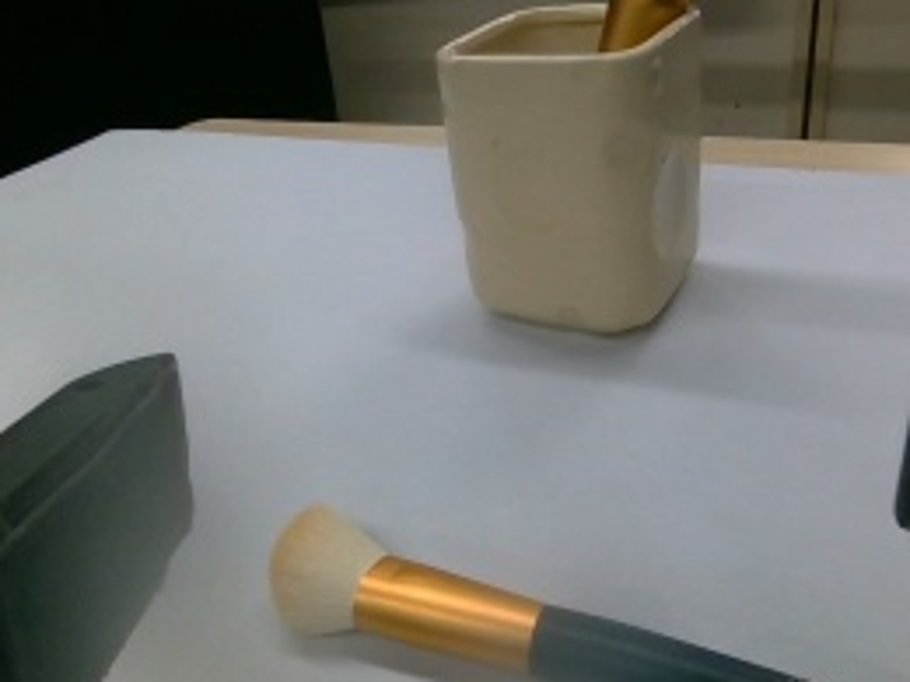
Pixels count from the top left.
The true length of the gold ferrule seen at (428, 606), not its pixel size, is 0.045 m.
